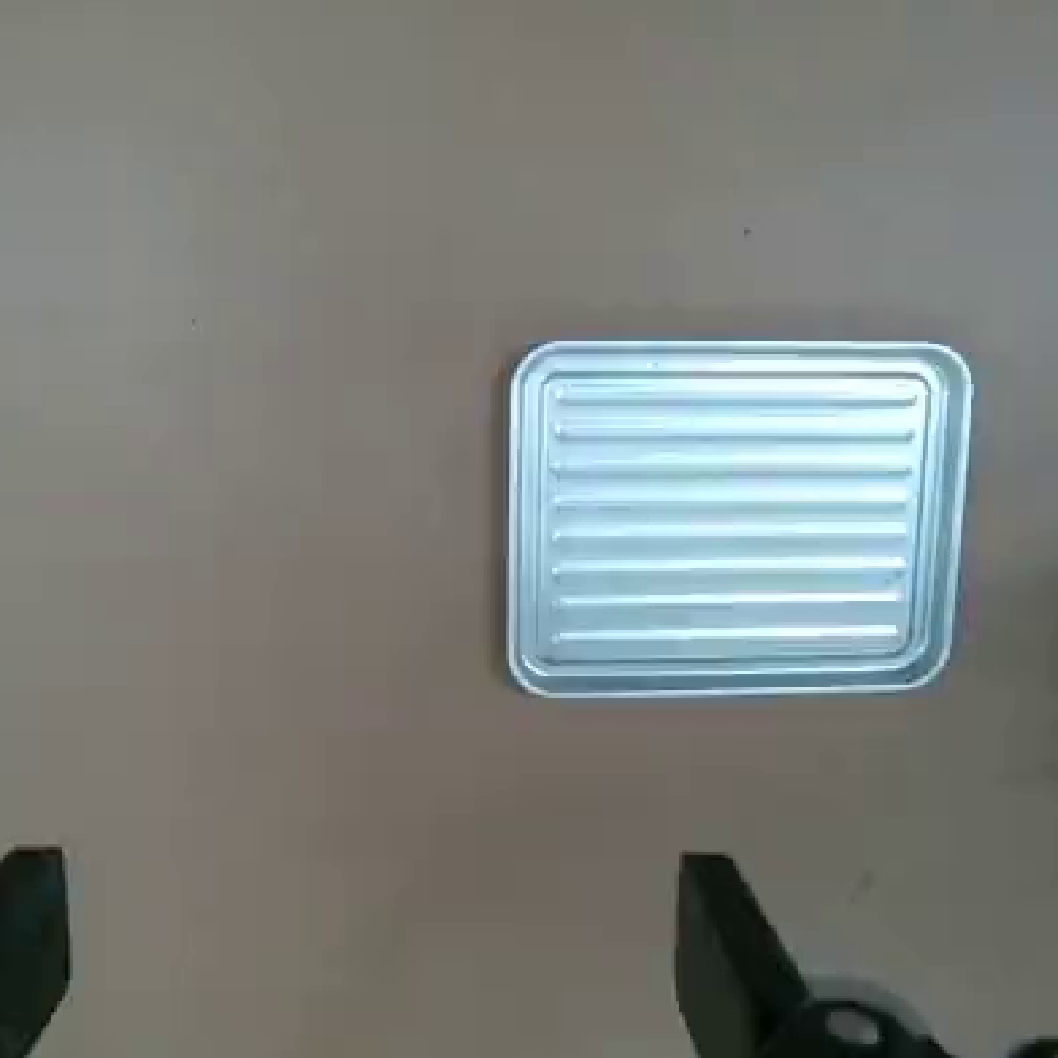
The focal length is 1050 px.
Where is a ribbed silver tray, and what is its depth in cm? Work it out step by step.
Position in the image: (740, 512)
Edges: (510, 519), (961, 519)
Span in the image = 961 - 510 = 451 px
Real span ≈ 25.8 cm
Distance = focal length * real span / span in the image = 1050 * 25.8 / 451 = 60.1 cm
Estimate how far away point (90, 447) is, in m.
0.564
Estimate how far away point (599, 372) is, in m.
0.561
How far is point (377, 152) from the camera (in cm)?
54.7
